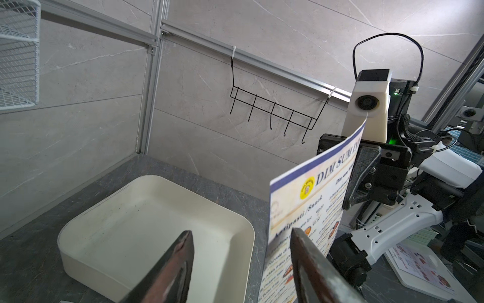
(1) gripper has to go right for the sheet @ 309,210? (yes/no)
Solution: yes
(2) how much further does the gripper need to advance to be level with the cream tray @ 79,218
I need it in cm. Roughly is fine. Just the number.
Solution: 18
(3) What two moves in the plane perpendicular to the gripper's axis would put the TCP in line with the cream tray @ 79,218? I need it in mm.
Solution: left: 325; down: 188
